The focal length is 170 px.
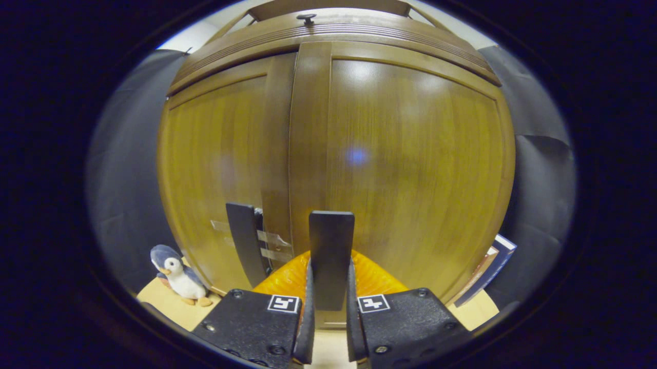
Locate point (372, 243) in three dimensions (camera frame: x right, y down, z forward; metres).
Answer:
(0.041, 0.059, 0.144)

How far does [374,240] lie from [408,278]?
0.085 m

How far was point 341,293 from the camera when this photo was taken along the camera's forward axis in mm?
115

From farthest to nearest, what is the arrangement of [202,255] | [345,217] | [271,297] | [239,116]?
[202,255]
[239,116]
[345,217]
[271,297]

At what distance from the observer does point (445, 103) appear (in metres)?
0.101

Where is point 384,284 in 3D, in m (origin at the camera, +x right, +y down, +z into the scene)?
(0.033, 0.066, 0.080)

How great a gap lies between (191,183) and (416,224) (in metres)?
0.257

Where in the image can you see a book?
(487, 273)

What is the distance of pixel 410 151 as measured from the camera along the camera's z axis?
118mm

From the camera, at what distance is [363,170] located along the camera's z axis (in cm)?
12.7

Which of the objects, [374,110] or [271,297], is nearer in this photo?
[271,297]

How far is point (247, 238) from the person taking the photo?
0.427ft

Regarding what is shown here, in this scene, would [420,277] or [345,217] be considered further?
[420,277]

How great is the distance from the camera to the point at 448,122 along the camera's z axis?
0.348ft

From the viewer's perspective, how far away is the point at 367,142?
0.121 m

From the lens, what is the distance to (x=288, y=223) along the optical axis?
14.1 centimetres

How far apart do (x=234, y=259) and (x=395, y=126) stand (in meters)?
0.259

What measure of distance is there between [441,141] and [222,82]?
23.1cm

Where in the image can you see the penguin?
(177, 273)
